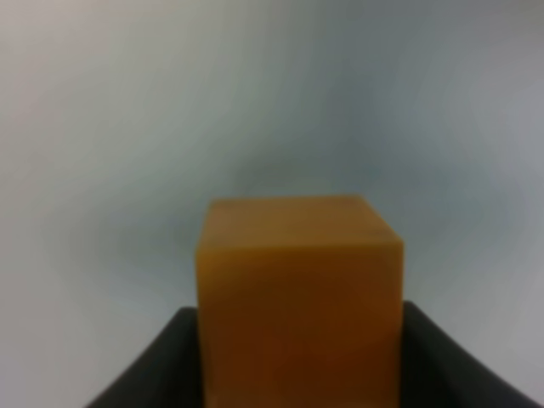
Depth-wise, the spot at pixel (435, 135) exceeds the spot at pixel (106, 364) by 8.2cm.
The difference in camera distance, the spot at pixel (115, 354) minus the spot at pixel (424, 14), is -6.0cm.
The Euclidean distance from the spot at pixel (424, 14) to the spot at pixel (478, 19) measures 1.9cm.
